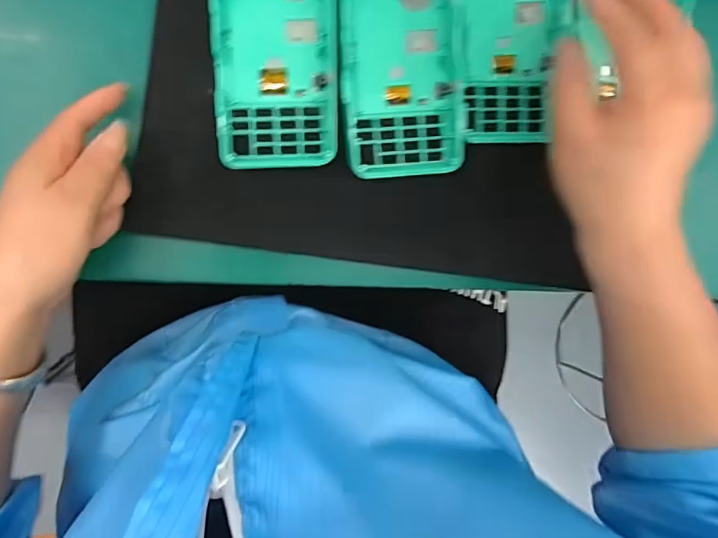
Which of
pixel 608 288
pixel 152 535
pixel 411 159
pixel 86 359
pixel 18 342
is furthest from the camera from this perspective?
pixel 86 359

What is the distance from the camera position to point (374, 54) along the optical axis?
12.84 inches

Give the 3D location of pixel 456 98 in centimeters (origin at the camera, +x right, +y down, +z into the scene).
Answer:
(6.2, -11.5, 33.0)

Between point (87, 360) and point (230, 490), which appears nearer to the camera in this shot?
point (230, 490)

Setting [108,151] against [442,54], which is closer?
[108,151]

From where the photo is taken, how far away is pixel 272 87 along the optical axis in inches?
12.29

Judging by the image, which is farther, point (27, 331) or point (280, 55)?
point (280, 55)

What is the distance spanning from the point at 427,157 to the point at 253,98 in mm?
126

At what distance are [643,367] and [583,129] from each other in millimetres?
143

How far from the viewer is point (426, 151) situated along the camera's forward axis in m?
0.346

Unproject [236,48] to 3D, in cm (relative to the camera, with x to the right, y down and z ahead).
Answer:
(-8.1, -14.5, 30.3)

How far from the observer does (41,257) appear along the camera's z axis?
0.238 m

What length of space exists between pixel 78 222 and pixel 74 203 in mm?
10

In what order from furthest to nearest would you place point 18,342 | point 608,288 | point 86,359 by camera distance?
point 86,359 → point 608,288 → point 18,342

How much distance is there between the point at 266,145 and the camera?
0.320 metres

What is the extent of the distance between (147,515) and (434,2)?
0.334 metres

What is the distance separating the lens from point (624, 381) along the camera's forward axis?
0.337m

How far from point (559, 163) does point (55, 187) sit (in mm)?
274

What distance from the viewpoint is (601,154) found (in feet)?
0.896

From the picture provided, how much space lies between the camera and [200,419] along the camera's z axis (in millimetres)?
203

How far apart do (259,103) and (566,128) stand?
0.182m

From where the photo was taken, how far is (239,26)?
30.2cm

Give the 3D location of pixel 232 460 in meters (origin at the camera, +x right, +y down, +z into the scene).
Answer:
(-0.055, 0.081, 0.215)
